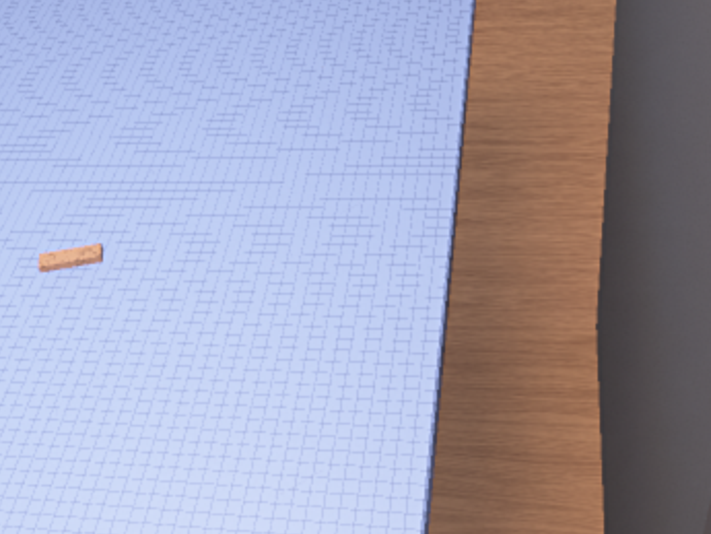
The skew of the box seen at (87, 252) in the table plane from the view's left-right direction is 7°.
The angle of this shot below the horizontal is 46°.
